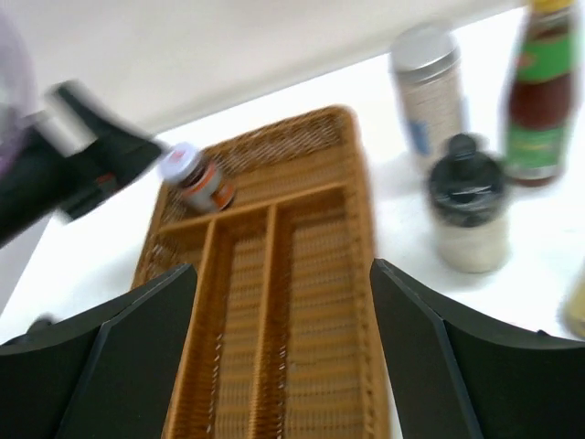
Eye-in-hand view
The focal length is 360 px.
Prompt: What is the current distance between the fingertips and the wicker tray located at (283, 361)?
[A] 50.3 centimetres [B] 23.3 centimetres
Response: B

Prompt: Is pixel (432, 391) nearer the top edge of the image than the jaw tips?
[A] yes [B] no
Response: B

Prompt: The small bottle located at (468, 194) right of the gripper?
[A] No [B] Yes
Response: B

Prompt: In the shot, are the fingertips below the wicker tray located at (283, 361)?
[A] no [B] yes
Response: A

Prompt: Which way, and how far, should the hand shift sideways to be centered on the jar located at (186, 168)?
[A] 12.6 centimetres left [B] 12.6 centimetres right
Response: A

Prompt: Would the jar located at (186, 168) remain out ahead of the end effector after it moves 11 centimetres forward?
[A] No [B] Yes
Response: B

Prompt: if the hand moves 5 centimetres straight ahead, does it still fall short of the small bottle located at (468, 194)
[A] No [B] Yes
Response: B

